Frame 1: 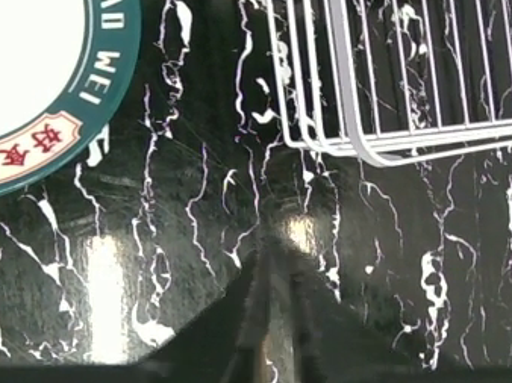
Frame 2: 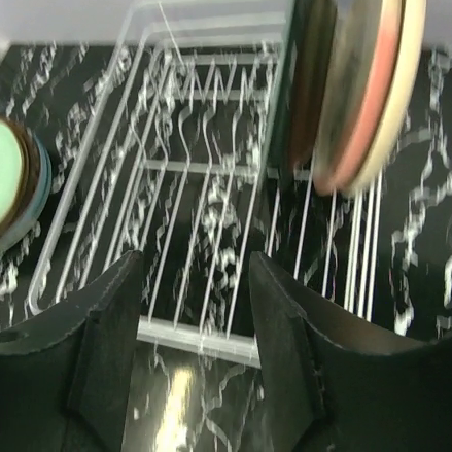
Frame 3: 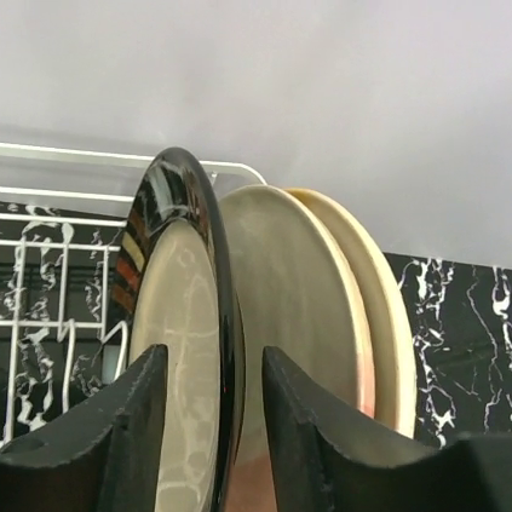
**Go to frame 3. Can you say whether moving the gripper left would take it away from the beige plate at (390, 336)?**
yes

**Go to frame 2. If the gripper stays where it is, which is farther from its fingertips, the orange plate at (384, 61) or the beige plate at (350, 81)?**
the beige plate

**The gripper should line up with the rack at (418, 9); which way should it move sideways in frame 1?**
right

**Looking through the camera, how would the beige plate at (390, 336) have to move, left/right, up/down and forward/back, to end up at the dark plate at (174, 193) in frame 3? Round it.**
left: 0.08 metres / up: 0.06 metres / forward: 0.05 metres

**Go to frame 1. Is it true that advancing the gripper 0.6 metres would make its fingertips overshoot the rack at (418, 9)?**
yes

